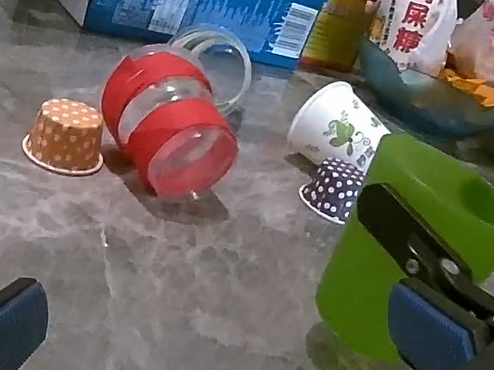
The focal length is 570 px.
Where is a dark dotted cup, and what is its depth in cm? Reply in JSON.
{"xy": [337, 183], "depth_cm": 38.4}
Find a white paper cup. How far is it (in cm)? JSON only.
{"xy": [333, 124], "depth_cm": 42.7}
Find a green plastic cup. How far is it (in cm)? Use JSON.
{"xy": [465, 225], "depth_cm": 19.7}
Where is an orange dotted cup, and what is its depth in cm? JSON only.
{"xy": [61, 141], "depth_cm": 31.2}
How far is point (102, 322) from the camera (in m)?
0.225
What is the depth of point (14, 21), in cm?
53.8
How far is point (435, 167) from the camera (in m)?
0.234
